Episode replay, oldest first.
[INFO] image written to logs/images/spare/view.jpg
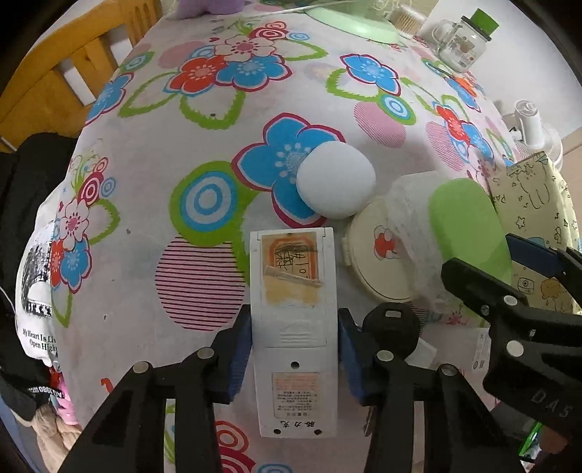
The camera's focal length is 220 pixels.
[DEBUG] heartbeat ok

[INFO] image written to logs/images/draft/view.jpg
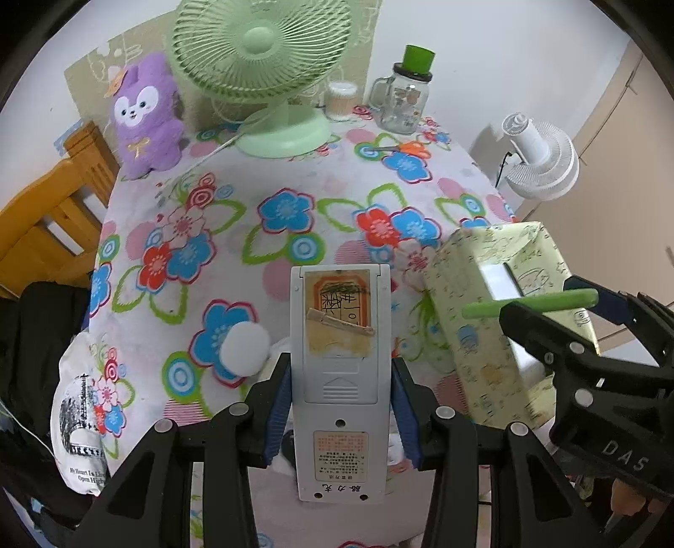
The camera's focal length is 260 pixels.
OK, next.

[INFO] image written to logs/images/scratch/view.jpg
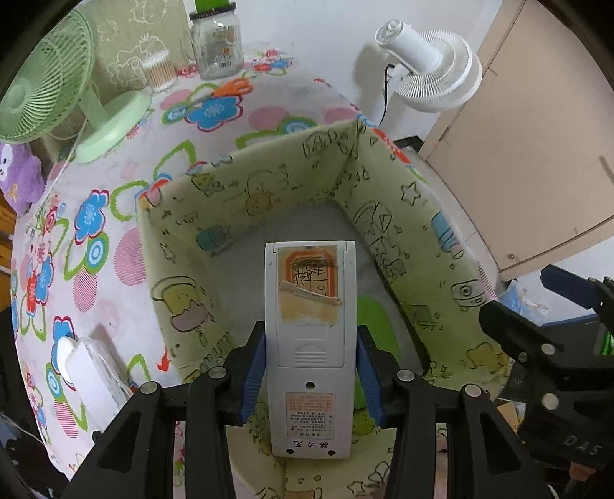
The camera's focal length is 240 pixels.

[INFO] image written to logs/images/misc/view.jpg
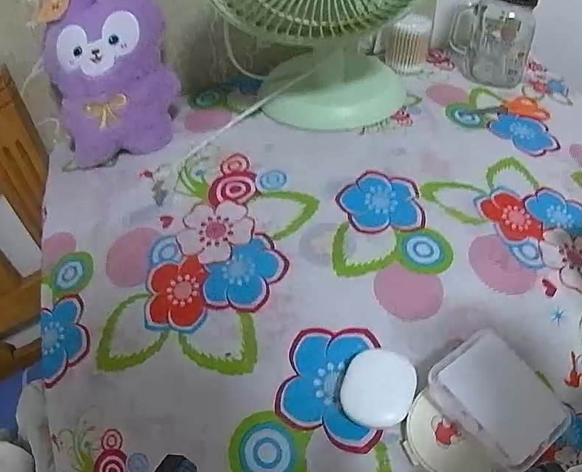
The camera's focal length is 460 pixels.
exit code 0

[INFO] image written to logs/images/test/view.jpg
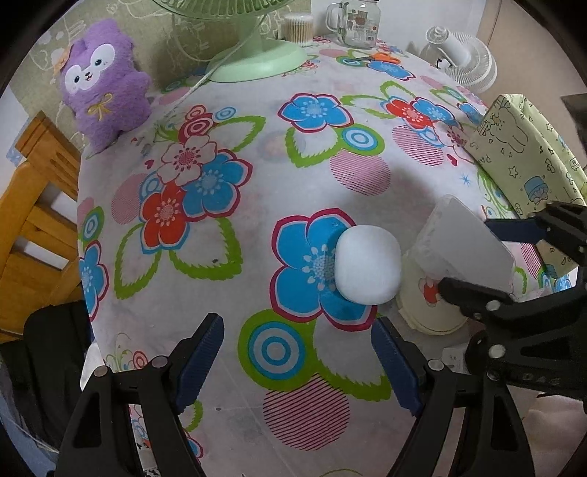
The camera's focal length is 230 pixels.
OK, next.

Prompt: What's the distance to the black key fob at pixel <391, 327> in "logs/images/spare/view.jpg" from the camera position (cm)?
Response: 10.6 centimetres.

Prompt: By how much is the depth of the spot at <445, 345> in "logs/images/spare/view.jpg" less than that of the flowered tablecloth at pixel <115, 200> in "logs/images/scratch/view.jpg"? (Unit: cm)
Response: 6.8 centimetres.

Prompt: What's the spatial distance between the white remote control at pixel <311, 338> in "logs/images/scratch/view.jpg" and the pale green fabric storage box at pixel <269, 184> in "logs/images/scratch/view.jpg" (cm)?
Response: 9.9 centimetres.

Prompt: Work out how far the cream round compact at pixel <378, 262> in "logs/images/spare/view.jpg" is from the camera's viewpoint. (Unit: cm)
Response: 13.4 centimetres.

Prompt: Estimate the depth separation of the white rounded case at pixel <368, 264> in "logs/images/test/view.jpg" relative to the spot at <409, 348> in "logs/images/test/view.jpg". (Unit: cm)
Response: 5.7 centimetres.

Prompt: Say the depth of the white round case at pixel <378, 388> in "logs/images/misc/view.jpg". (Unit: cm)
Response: 27.1 centimetres.

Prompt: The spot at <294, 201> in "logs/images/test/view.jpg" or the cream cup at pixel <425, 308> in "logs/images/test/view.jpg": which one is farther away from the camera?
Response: The spot at <294, 201> in "logs/images/test/view.jpg".

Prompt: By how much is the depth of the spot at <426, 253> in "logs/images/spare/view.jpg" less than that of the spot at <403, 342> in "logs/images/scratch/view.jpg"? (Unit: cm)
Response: 7.2 centimetres.

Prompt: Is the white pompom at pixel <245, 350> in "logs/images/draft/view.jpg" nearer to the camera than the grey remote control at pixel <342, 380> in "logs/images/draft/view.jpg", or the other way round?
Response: The grey remote control.

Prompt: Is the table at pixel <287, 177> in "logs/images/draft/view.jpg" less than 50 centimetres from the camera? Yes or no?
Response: Yes.

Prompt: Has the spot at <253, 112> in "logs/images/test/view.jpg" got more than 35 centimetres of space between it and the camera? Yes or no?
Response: No.

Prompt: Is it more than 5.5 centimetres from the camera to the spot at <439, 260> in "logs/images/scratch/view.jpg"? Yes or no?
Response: Yes.

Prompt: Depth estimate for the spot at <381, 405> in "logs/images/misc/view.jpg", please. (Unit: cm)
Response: 26.4 centimetres.

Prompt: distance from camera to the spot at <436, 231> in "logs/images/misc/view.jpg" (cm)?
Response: 37.8 centimetres.

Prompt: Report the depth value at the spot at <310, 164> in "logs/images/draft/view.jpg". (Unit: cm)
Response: 36.5 centimetres.

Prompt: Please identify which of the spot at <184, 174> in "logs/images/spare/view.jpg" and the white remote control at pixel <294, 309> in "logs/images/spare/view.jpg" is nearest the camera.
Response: The white remote control at pixel <294, 309> in "logs/images/spare/view.jpg".

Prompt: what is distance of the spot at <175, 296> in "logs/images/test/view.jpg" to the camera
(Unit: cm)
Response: 15.3 centimetres.

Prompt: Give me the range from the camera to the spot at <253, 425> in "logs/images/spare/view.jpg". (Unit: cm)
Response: 11.2 centimetres.

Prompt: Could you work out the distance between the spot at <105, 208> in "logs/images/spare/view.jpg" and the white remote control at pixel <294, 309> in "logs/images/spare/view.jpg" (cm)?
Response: 15.1 centimetres.

